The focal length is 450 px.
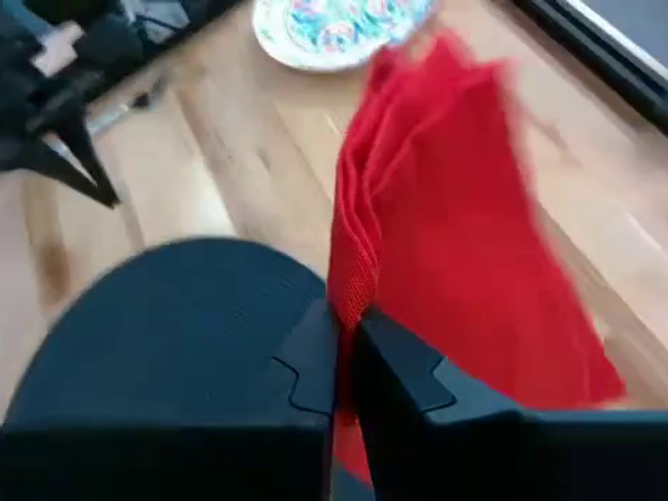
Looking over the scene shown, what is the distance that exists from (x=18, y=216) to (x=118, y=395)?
281 mm

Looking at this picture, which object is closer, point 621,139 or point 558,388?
point 558,388

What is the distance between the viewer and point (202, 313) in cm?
40.5

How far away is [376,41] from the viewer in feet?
1.50

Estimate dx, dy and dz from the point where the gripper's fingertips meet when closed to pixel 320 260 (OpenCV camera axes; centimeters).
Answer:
(-1.7, -1.0, 28.5)

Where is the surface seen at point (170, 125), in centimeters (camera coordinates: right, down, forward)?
(-18.5, -14.1, 50.4)

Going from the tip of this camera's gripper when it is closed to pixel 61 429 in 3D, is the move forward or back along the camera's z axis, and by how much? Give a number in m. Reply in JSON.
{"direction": "back", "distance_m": 0.076}

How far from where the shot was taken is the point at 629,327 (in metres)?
0.31

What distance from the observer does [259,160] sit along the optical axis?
0.45 metres

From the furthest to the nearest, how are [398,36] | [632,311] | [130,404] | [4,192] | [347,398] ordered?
1. [4,192]
2. [398,36]
3. [130,404]
4. [632,311]
5. [347,398]

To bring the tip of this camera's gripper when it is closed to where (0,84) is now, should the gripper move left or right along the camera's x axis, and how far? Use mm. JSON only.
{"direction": "left", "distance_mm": 203}

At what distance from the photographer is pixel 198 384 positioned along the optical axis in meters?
0.38

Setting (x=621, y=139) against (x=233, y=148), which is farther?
(x=233, y=148)

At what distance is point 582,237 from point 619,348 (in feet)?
0.27

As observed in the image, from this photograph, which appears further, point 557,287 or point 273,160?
point 273,160

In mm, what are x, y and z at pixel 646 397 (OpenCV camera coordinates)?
(200, 94, 298)

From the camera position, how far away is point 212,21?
0.55m

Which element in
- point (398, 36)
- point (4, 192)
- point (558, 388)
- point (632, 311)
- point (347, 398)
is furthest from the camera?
point (4, 192)

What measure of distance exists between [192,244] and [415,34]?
30.3 cm

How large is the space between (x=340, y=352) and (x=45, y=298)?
49.4 cm

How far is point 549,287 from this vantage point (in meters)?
0.18

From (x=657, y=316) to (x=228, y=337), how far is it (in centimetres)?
31.9

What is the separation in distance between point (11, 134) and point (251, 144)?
219 mm

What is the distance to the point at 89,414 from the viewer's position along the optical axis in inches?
15.76

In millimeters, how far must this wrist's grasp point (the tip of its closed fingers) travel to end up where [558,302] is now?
103

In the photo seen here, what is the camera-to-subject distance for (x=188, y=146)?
0.48 meters

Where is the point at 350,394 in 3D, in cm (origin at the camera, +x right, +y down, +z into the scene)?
(0.3, 3.1, 9.7)
